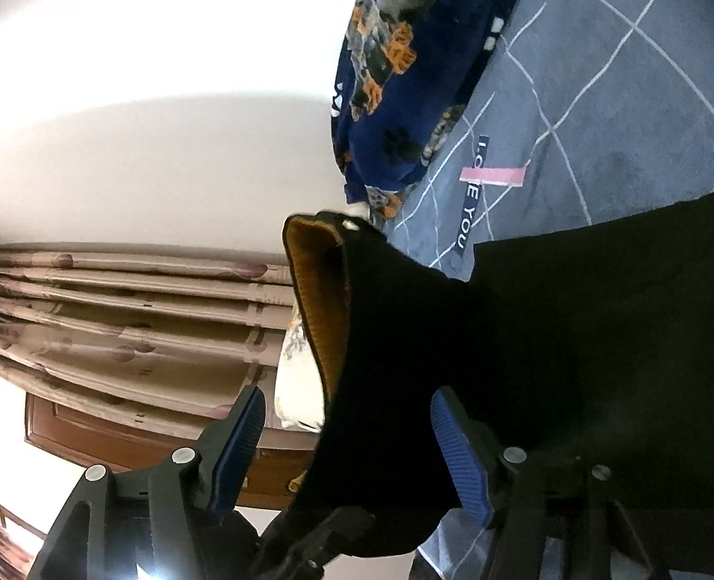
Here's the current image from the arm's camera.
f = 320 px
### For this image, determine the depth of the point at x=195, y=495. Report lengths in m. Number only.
0.060

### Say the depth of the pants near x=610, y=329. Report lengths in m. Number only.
0.142

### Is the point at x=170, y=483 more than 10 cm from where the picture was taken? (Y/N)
N

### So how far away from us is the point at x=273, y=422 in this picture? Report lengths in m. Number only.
1.037

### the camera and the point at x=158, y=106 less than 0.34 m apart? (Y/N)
N

